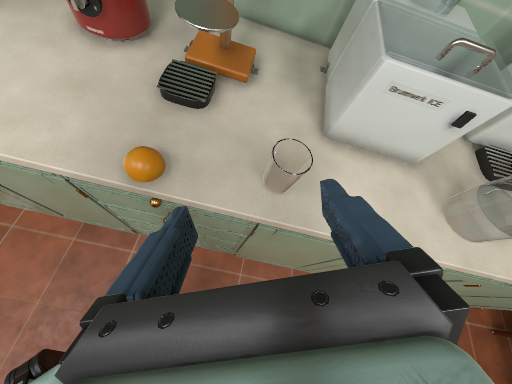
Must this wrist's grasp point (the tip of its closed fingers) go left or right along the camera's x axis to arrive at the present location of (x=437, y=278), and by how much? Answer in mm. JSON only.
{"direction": "right", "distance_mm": 57}

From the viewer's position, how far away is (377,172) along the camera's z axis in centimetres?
50.1

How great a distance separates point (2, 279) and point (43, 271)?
6.12 inches

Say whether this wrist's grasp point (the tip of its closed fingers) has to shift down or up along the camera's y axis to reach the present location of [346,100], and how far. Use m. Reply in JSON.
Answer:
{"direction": "up", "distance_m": 0.200}

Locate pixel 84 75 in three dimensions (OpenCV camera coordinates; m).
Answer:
(-0.365, -0.248, 0.446)

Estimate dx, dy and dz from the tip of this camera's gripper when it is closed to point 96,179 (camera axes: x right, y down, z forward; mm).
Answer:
(-279, -35, 214)

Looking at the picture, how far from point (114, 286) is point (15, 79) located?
22.92 inches

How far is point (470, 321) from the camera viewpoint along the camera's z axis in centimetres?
135.4

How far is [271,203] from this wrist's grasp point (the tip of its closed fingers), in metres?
0.261

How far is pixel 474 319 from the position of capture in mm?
1365

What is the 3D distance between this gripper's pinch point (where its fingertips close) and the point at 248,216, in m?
0.245

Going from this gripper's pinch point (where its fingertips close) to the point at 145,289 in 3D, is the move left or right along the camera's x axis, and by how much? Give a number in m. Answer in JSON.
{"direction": "left", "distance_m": 0.046}

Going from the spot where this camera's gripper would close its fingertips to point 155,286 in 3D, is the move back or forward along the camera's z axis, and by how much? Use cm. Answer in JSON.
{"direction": "back", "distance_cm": 5.4}

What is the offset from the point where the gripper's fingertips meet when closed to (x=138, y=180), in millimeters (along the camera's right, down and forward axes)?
(-209, -34, 219)

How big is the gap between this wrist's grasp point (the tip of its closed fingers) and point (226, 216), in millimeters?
406

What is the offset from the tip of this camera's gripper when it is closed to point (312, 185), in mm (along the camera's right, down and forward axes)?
(121, -27, 296)

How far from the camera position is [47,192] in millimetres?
682

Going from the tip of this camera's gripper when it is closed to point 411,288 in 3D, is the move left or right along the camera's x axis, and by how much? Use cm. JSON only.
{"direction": "right", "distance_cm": 4.0}

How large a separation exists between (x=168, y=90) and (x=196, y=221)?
1.224ft

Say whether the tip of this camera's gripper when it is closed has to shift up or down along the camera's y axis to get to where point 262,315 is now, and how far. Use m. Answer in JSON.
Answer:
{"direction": "down", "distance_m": 0.019}
